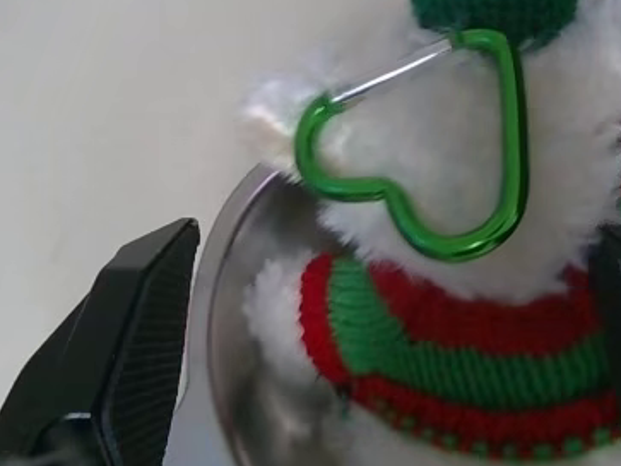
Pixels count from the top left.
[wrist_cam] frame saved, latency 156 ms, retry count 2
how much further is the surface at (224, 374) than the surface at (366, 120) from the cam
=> approx. 1.4 in
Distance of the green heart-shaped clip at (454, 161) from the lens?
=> approx. 4.3 in
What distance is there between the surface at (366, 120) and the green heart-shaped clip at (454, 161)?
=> approx. 0.7 in
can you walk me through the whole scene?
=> a fluffy white plush toy in a red and green knitted outfit is sitting in a shiny metal bowl. a green heart-shaped carabiner clip is in front of its white fur. the surface around the bowl is plain and pale.
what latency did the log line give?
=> 156 ms
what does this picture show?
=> it shows a green heart-shaped clip against a white fluffy toy with red and green knitwear, in a silver bowl.
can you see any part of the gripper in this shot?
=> yes, a black gripper finger shows at the left edge.
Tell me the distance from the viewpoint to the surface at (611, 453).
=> approx. 5.0 in
